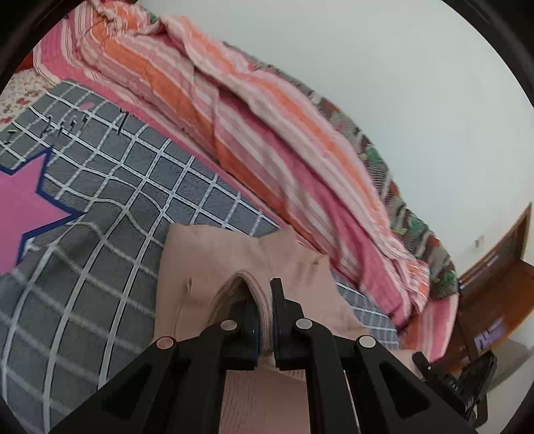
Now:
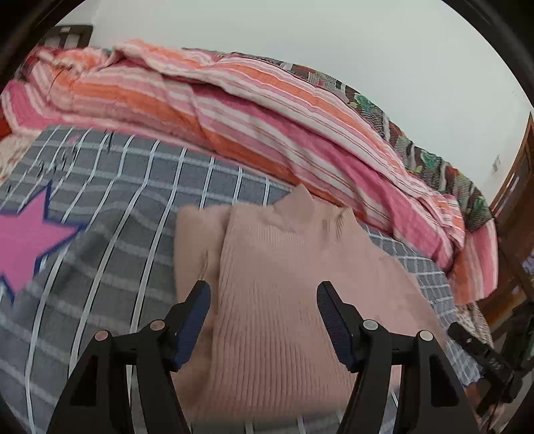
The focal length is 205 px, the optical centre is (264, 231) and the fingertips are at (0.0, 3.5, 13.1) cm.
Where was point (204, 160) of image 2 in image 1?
[208, 175]
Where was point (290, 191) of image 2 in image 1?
[278, 227]
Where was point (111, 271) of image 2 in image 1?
[97, 275]
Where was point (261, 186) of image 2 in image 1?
[253, 216]
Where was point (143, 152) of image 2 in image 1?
[151, 147]
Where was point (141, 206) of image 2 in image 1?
[137, 207]
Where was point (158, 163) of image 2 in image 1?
[163, 163]
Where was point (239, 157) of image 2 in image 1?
[240, 177]
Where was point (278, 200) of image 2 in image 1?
[266, 235]
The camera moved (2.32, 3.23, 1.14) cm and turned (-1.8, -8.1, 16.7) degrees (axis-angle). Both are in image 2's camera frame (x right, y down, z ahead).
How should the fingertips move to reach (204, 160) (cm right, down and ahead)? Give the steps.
Same point in image 1: (208, 175)
Lens distortion: too large to triangulate
Depth by eye ≈ 25.9 cm
Right of the camera ≈ -8.1 cm
Down from the camera ≈ -9.8 cm
Offset = (right, down, depth) − fingertips = (-8.1, -9.8, 25.9) − (0.0, 3.5, 13.1) = (-8.1, -13.3, 12.8) cm
Would closing now pinch that exact spot? no
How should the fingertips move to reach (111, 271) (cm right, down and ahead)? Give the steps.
Same point in image 1: (97, 275)
Lens distortion: large, but it has little effect on this depth
Without the rotation = (97, 275) rotated by (1.8, 8.1, -16.7) degrees = (157, 302)
Disparity in x = 157 − 111 = 46 px
Pixels from centre = 157 − 264 = -107 px
Depth = (focal length × move right − pixels from centre × move ahead) ÷ disparity = (205 × 2.32 − (-107) × 1.14) ÷ 46 = (475.6 − (-121.98)) ÷ 46 = 597.58 ÷ 46 = 13.0 cm
Right of the camera ≈ -12.3 cm
Down from the camera ≈ 3.2 cm
Offset = (right, down, depth) − fingertips = (-12.3, 3.2, 13.0) − (0.0, 3.5, 13.1) = (-12.3, -0.3, -0.1) cm
Would closing now pinch that exact spot? no
